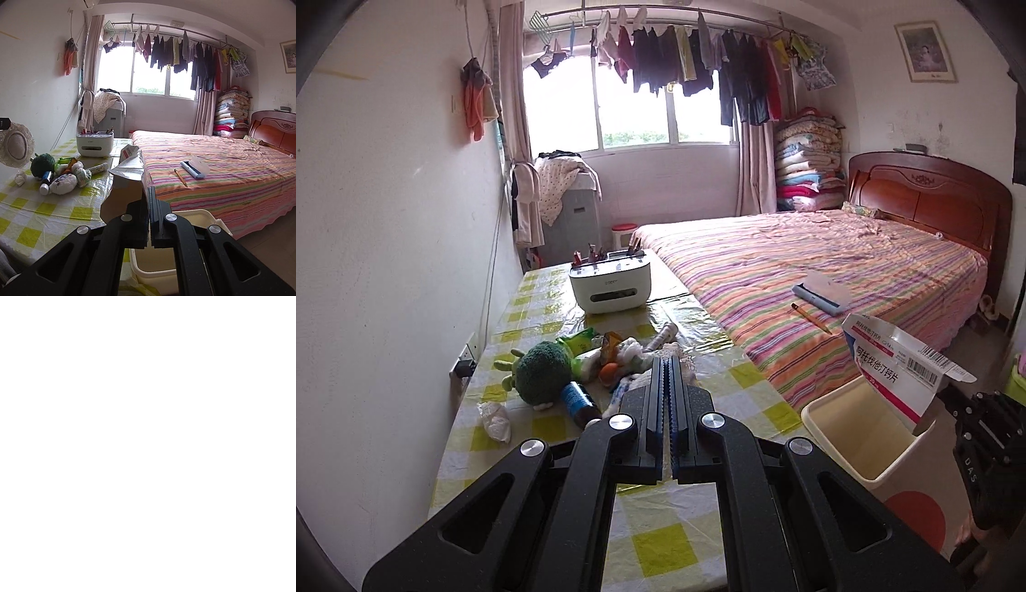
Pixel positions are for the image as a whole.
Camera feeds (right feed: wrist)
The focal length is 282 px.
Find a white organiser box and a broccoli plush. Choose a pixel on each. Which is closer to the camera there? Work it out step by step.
White organiser box: pixel (611, 283), depth ≈ 65.0 cm
Broccoli plush: pixel (545, 372), depth ≈ 39.2 cm
Depths: 39.2 < 65.0
Closer: broccoli plush
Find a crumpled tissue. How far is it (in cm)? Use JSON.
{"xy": [495, 421], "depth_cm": 34.7}
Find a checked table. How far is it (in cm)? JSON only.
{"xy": [743, 404], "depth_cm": 39.2}
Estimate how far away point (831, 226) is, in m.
1.45
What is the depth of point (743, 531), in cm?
4.0
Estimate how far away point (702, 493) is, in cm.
26.7
